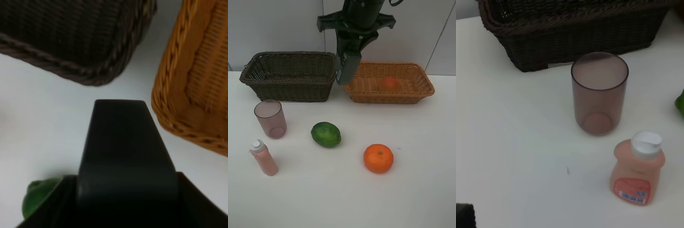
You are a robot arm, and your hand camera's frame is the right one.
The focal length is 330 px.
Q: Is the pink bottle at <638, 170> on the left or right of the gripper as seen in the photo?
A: right
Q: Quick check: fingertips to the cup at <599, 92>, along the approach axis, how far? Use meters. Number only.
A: 0.258
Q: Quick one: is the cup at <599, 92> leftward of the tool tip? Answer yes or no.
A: No
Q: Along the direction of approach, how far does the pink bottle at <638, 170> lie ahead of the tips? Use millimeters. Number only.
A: 186
